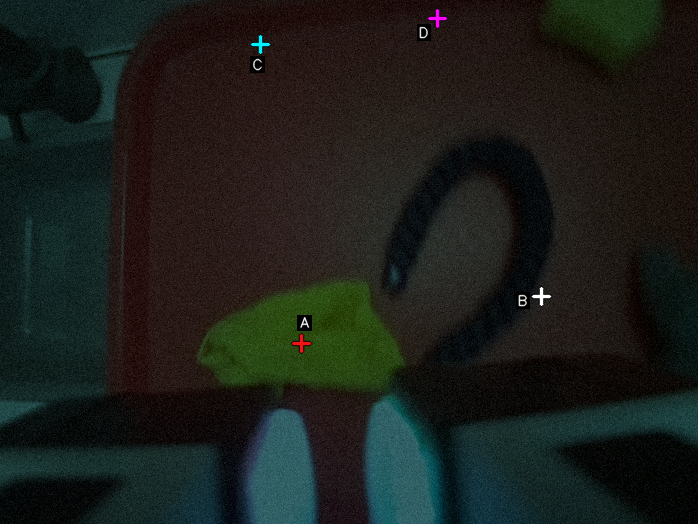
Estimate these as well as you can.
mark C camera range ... 25.9 cm
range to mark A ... 22.6 cm
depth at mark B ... 22.6 cm
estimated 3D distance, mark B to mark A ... 13.1 cm
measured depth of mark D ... 24.6 cm
